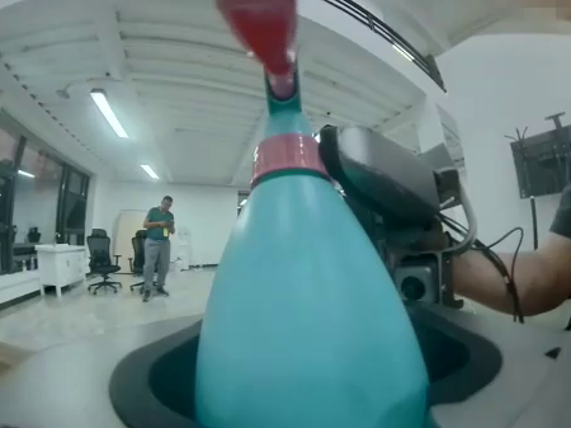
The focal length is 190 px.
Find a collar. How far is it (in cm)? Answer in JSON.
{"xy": [286, 158], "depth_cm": 7.1}
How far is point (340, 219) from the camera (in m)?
0.062
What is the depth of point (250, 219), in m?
0.061
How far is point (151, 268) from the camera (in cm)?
212.6
